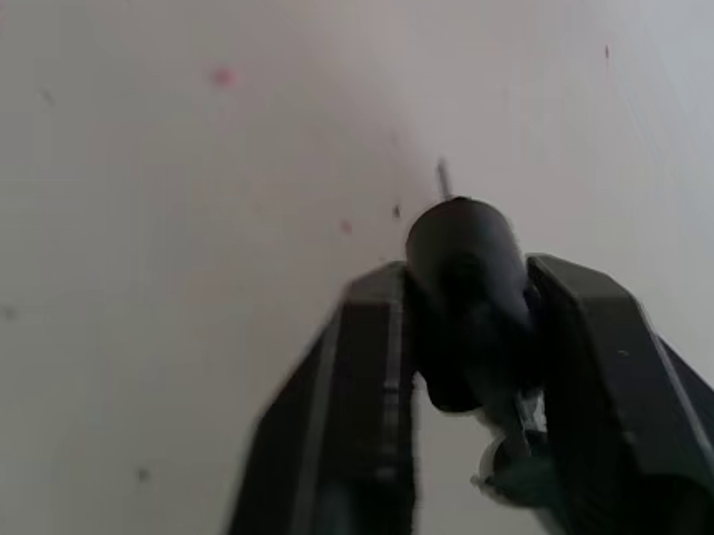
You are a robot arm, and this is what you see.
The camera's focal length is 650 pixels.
Query: the depth at the spot at 502,471? I need it in cm. No need to be exact.
Result: 10 centimeters
Query: Say the depth of the spot at 513,276. I need it in cm. No need to be exact.
Result: 9 centimeters
Query: How far from the camera would you say the spot at 520,329 is? I need it in cm. No need to be exact.
Result: 9 centimeters
